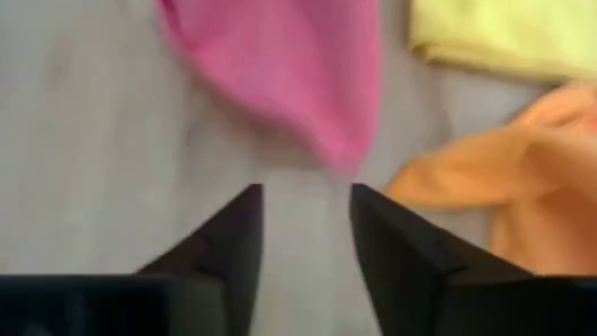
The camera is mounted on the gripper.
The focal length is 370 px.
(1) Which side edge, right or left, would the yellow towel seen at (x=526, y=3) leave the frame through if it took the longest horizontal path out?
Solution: left
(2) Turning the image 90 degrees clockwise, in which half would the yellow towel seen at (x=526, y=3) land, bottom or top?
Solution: bottom
